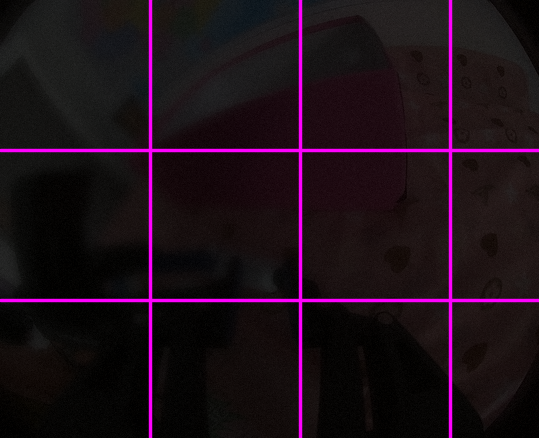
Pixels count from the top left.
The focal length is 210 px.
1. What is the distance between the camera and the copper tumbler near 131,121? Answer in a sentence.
From the lens, the copper tumbler near 131,121 is about 42 cm away.
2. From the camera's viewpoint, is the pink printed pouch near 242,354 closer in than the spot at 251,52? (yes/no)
Yes
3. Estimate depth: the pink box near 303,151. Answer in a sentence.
As far as I can tell, the pink box near 303,151 is 12 cm from the camera.
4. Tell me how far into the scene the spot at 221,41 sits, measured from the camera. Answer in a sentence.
From where the picture was taken, the spot at 221,41 is about 29 cm away.
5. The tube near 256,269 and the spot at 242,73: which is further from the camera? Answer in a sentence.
From the camera's viewpoint, the farther of the tube near 256,269 and the spot at 242,73 is the spot at 242,73.
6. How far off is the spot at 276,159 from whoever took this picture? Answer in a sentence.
The depth of the spot at 276,159 is 13 cm.
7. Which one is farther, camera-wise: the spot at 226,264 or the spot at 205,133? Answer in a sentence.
Looking at the spot at 226,264 and the spot at 205,133, the one further back is the spot at 226,264.
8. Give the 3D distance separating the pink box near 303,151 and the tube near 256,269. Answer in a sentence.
Taking depth into account, the pink box near 303,151 and the tube near 256,269 are 8 cm apart.
